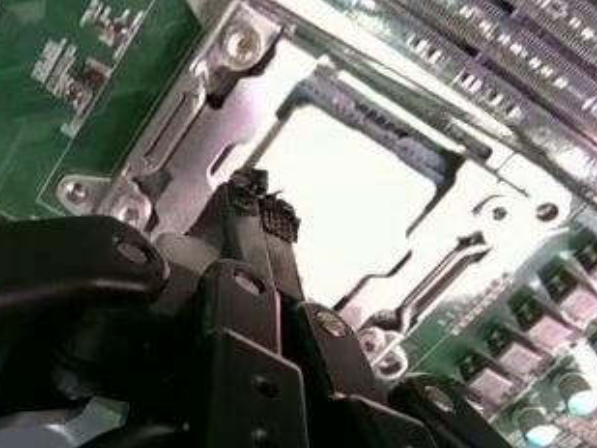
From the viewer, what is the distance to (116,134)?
0.557 ft

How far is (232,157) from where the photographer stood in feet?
0.548

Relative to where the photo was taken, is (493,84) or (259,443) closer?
(259,443)

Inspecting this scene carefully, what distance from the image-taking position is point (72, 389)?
0.336 feet

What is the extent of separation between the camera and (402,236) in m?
0.181

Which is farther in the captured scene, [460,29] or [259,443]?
[460,29]

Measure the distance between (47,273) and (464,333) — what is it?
0.135m

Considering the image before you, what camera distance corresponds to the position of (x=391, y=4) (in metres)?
0.159

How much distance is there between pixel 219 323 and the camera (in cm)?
10.5

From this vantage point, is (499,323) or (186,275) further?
(499,323)

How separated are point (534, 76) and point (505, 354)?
71 mm

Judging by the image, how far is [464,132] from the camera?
0.574ft

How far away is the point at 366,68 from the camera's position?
16.5cm

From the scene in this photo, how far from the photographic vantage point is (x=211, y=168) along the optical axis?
16.8cm

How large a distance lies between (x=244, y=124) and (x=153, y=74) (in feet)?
0.074

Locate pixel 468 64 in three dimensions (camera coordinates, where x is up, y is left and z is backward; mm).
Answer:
(33, -34, -167)

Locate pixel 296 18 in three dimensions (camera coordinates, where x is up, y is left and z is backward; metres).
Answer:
(0.041, 0.001, -0.158)

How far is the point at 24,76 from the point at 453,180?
0.316 feet

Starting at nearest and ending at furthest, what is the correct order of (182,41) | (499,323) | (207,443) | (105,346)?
1. (207,443)
2. (105,346)
3. (182,41)
4. (499,323)

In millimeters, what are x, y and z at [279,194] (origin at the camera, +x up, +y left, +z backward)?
(6, 5, -172)

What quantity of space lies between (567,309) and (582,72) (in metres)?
0.058

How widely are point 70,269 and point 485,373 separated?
0.135m

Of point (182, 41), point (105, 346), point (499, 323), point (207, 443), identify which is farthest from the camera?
point (499, 323)
